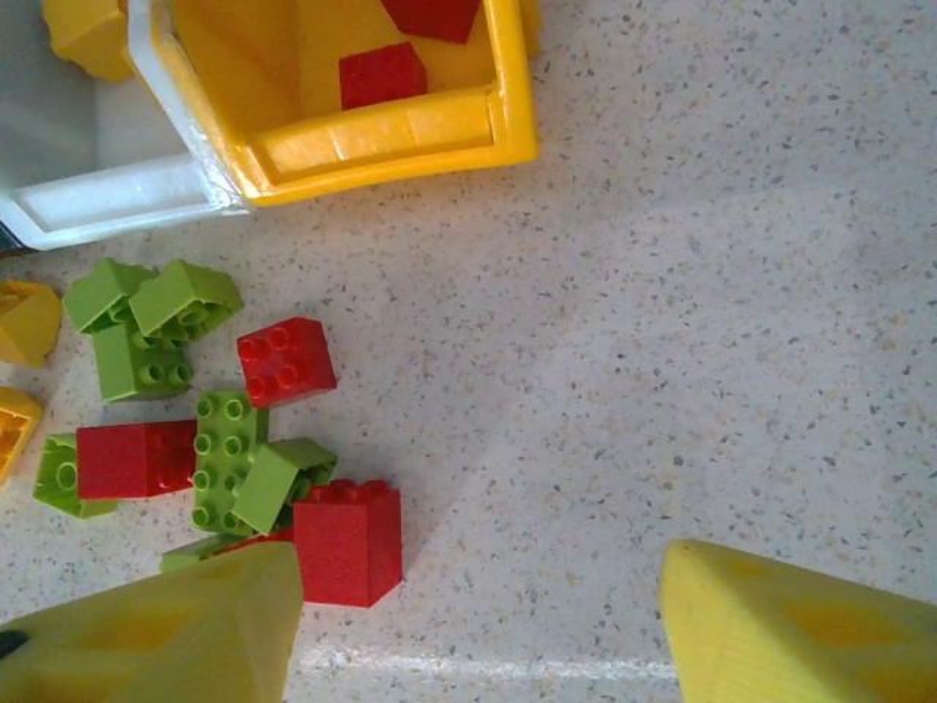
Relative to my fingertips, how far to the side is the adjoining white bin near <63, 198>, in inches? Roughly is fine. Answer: left: 7 in
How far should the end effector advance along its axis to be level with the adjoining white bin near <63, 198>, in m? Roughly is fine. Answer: 0.18 m
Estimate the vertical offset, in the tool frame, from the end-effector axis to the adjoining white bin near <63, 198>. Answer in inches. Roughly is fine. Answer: up: 1 in
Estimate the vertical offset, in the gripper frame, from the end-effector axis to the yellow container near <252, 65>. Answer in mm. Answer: up: 77 mm
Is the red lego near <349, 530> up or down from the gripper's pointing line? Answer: down
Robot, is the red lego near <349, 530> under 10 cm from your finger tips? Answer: nope
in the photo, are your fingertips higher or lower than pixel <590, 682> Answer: higher
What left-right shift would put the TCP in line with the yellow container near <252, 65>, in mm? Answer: left: 91 mm
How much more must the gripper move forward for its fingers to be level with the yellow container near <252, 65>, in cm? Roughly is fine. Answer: 19 cm
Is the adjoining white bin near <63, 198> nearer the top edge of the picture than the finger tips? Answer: yep
